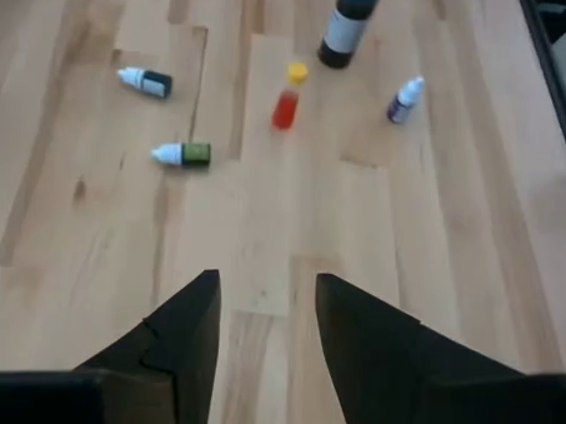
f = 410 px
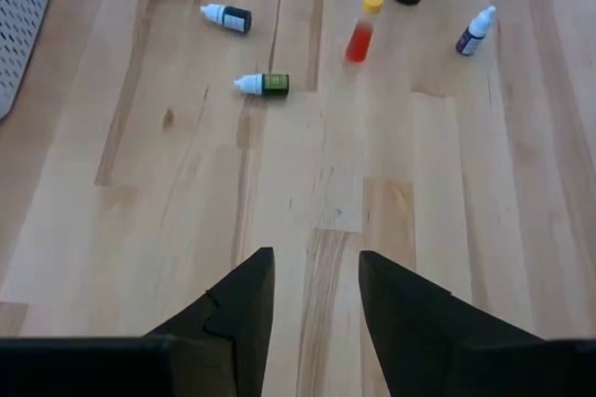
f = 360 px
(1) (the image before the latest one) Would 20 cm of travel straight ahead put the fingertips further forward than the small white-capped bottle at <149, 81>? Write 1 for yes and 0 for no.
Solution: 0
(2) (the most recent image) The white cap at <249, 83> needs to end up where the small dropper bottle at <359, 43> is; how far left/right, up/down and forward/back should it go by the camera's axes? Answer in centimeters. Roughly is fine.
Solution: right: 10 cm, up: 4 cm, forward: 2 cm
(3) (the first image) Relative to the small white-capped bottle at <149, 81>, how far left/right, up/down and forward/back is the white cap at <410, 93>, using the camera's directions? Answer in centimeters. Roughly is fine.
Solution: right: 23 cm, down: 1 cm, back: 0 cm
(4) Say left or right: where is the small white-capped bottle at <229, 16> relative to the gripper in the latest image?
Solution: left
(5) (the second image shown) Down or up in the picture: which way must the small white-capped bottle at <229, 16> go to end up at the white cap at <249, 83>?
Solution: down
